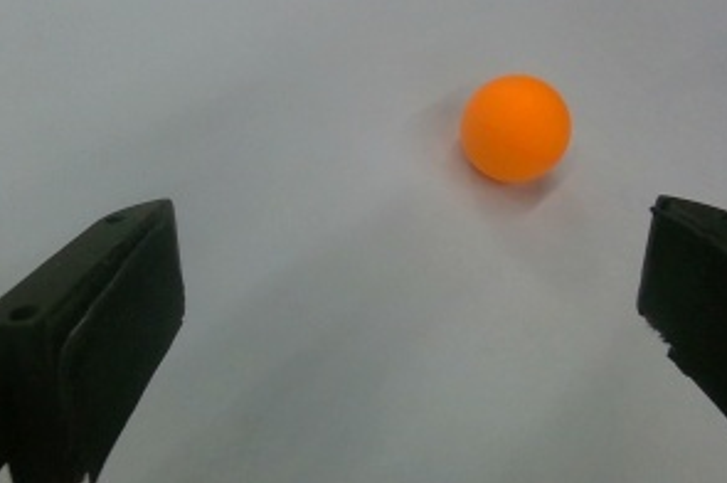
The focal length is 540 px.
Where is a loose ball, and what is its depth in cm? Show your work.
Location: (516, 126)
Edges: (459, 130), (572, 130)
Span in the image = 572 - 459 = 113 px
Real span: about 4.0 cm
Depth = focal length * real span / span in the image = 540 * 4.0 / 113 = 19.1 cm
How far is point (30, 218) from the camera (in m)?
0.174
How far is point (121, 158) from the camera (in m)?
0.191
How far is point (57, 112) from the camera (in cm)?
19.8
